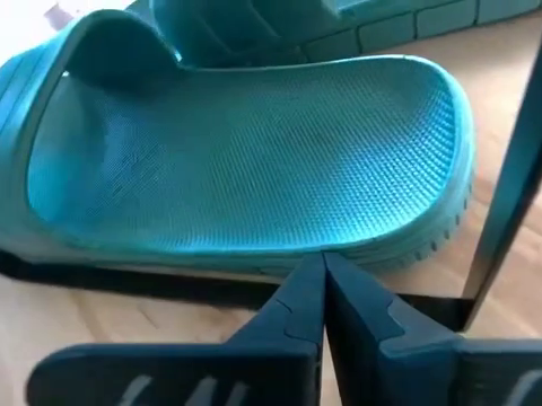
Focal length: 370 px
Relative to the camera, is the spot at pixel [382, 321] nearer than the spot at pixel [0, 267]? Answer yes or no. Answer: yes
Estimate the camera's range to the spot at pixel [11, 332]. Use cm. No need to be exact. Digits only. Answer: 17
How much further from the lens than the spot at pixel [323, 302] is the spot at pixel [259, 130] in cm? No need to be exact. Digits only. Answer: 7
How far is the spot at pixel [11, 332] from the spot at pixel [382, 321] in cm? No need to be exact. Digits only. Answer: 18
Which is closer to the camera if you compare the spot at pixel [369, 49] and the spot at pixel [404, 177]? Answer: spot at pixel [404, 177]
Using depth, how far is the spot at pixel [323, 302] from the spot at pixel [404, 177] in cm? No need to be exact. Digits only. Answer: 6
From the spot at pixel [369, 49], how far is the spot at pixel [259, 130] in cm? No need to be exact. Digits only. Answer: 8
